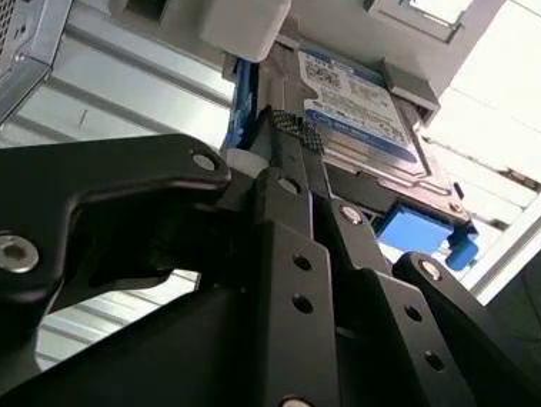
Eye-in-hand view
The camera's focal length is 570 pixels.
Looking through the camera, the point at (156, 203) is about 4.0 inches away.
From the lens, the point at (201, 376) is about 2.9 inches away.
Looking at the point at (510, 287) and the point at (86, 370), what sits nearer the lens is the point at (86, 370).
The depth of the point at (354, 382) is 3.4 inches.
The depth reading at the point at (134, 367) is 2.8 inches.
